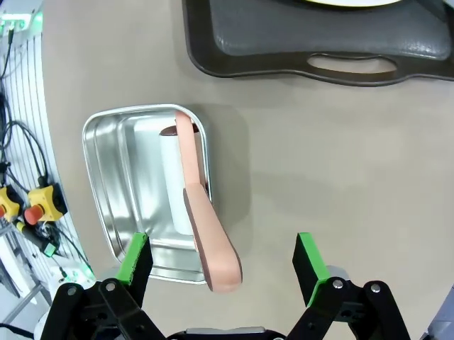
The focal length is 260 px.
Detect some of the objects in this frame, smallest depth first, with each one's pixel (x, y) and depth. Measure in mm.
- black plastic tray: [225, 38], 221 mm
- silver metal tray: [122, 149], 279 mm

